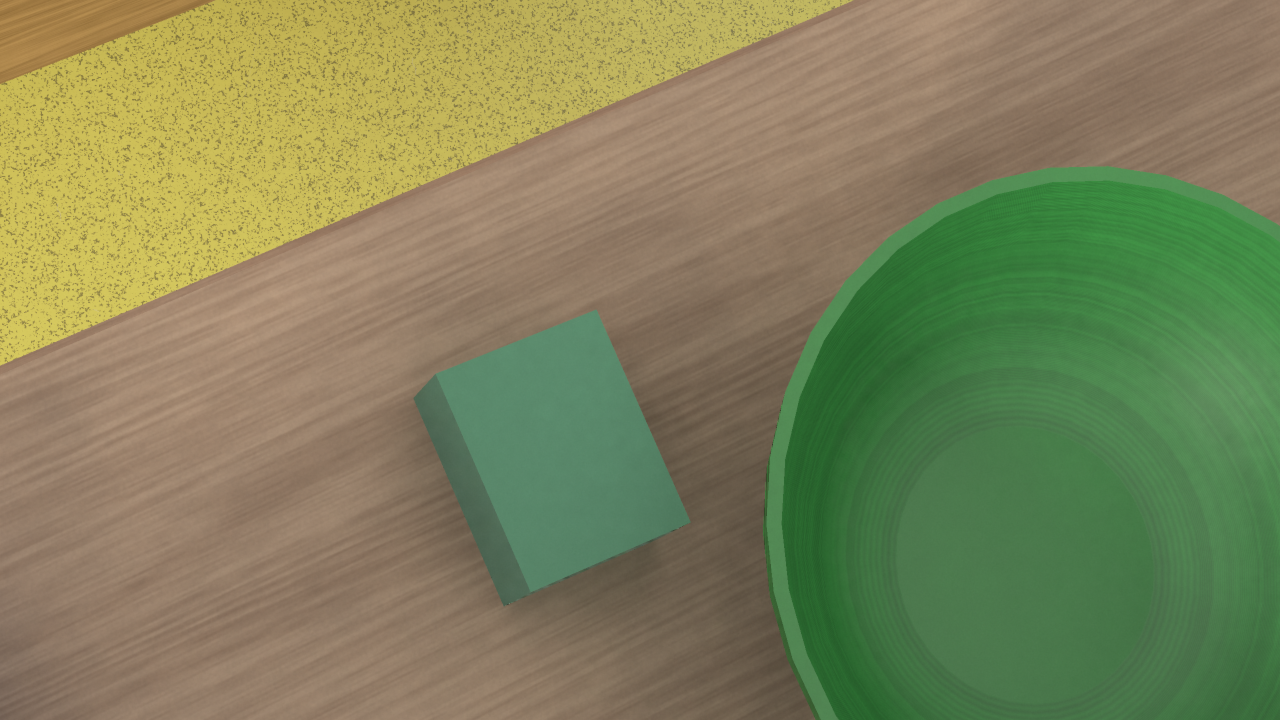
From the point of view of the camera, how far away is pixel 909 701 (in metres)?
0.51

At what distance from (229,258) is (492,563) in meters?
0.94

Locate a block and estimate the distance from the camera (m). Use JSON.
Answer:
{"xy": [549, 456], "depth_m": 0.483}

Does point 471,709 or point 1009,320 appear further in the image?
point 1009,320

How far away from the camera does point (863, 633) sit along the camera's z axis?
51.1 centimetres

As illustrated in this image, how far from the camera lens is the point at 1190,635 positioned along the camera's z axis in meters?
0.53

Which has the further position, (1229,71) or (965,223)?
(1229,71)

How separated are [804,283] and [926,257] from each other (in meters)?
0.04

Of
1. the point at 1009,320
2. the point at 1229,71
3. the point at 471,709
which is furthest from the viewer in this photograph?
the point at 1229,71

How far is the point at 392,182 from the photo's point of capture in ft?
4.73

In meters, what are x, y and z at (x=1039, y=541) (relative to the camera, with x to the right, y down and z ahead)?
(0.086, 0.039, 0.529)

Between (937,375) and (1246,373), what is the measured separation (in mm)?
66

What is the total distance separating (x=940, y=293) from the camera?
513mm

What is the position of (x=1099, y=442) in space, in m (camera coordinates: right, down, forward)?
(0.100, 0.018, 0.537)

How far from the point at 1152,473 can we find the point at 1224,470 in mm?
15

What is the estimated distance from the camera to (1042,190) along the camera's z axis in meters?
0.49

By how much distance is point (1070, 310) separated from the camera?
52.8 centimetres

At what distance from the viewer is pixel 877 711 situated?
1.644 feet
